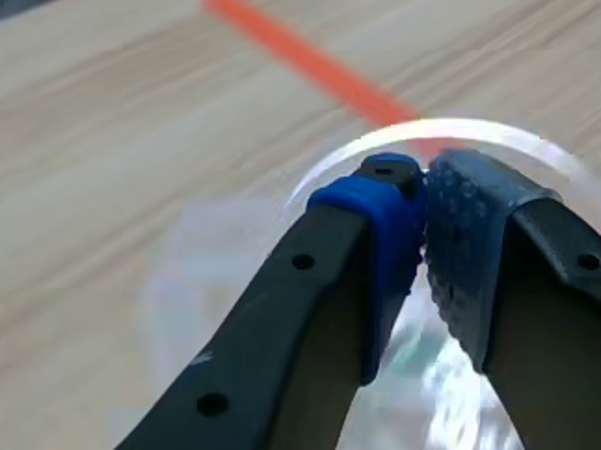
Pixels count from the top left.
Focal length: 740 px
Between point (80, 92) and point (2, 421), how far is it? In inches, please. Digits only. 7.2
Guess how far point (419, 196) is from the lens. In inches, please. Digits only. 4.4
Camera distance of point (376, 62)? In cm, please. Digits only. 39.2
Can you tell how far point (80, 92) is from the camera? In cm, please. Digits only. 38.8
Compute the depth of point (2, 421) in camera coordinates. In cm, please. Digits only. 26.7
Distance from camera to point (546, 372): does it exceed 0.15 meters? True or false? False
